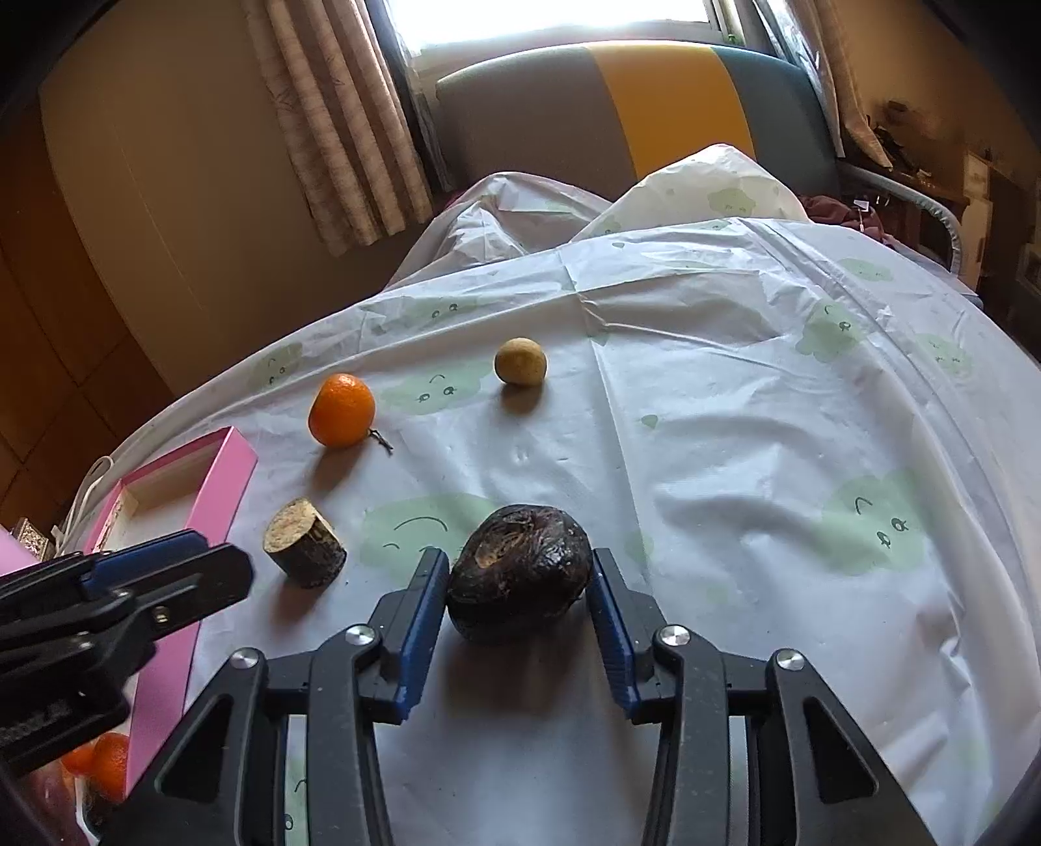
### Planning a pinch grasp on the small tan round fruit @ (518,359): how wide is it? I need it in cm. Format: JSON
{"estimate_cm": 2.6}

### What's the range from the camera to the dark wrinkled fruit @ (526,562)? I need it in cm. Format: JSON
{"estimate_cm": 9.8}

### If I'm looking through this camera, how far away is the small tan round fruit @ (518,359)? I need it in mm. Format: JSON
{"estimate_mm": 189}

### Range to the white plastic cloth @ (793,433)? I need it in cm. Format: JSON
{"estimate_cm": 13.7}

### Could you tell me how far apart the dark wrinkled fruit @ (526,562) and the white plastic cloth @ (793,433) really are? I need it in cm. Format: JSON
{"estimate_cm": 12.4}

